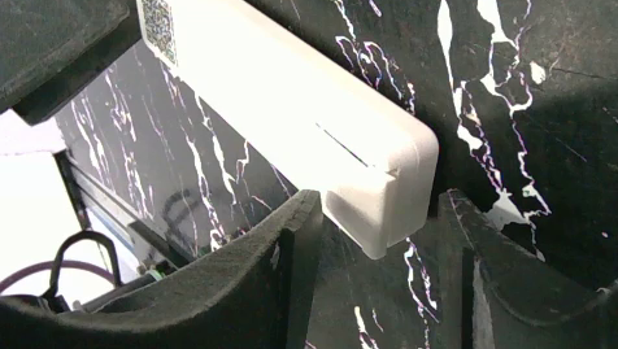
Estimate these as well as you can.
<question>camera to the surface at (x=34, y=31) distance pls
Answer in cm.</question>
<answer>Approximately 18.7 centimetres.</answer>
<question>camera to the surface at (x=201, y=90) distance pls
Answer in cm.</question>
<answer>Approximately 21.0 centimetres.</answer>
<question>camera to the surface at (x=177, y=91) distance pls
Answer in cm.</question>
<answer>Approximately 29.8 centimetres.</answer>
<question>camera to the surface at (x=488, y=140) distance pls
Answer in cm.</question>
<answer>Approximately 13.0 centimetres.</answer>
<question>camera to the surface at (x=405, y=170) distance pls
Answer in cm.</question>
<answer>Approximately 13.8 centimetres.</answer>
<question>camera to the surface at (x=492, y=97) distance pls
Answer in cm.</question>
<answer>Approximately 12.4 centimetres.</answer>
